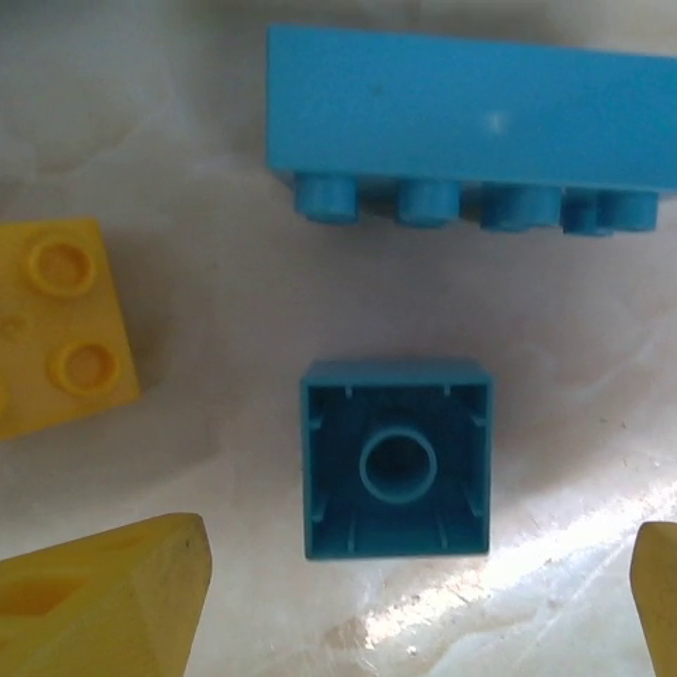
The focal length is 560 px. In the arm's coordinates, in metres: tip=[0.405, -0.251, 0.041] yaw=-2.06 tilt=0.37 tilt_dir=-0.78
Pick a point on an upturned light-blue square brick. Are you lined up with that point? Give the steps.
Upturned light-blue square brick: pixel (397, 459)
Where the gripper would land: (421, 541)
Error right in the picture ≈ -0.004 m
Error up in the picture ≈ 0.012 m
Picture right, in the arm's axes = (cos(yaw), sin(yaw)) = (cos(-2.06), sin(-2.06)) = (-0.470, -0.883)
Picture up, in the arm's axes = (-sin(yaw), cos(yaw)) = (0.883, -0.470)
Move = error right × picture right + error up × picture up = -0.004 × (-0.470, -0.883) + 0.012 × (0.883, -0.470) = (0.012, -0.002) m
Target = tip + move = (0.405, -0.251) + (0.012, -0.002) = (0.417, -0.253) m
Length of the move = √(0.012² + (-0.002)²) = 0.012 m
Lined up (within 0.02 m)? 0.012 < 0.02, so yes
